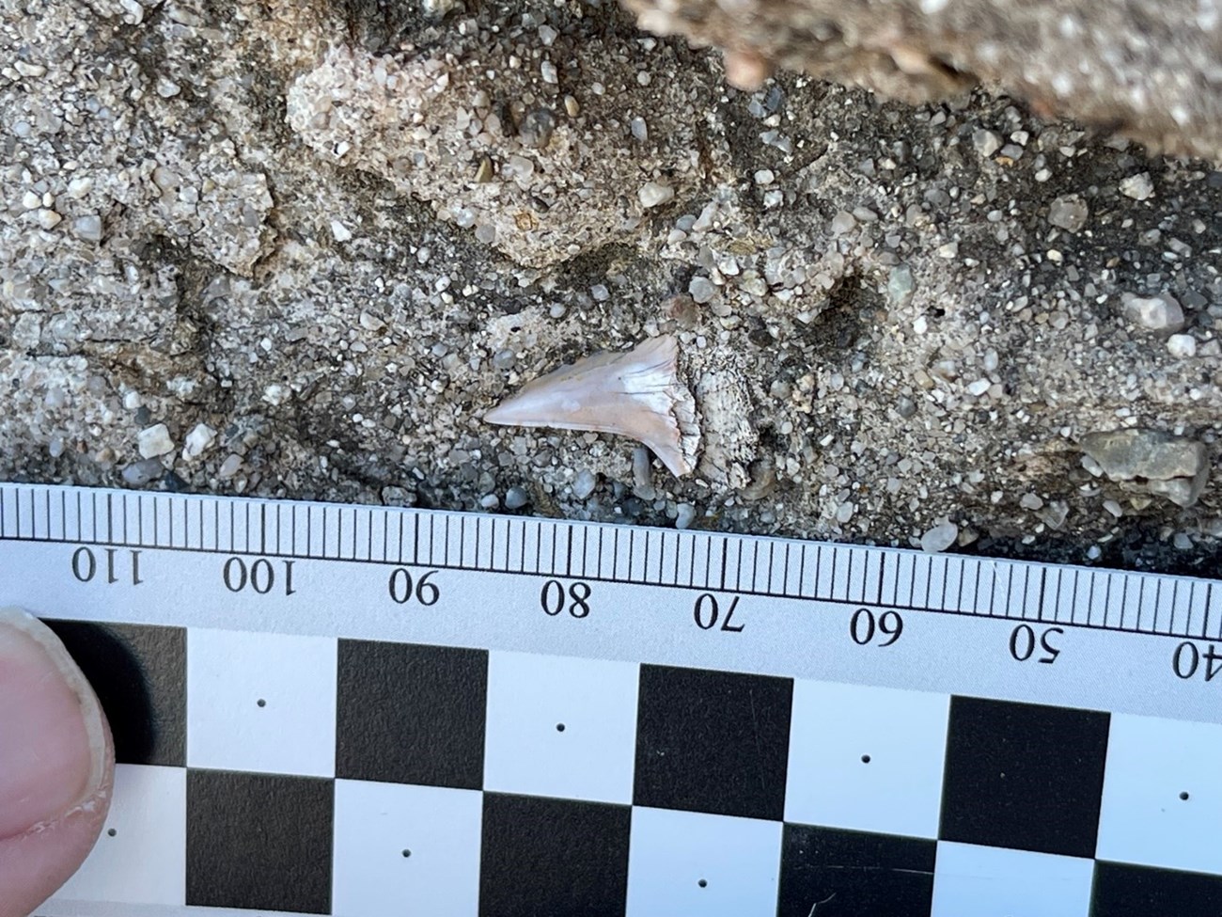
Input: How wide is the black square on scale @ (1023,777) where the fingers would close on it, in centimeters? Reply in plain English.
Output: roughly 1 cm
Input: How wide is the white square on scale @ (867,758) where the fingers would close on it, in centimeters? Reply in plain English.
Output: roughly 1 cm
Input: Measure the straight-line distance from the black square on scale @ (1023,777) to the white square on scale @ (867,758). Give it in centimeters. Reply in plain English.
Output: Best guess: 1 cm.
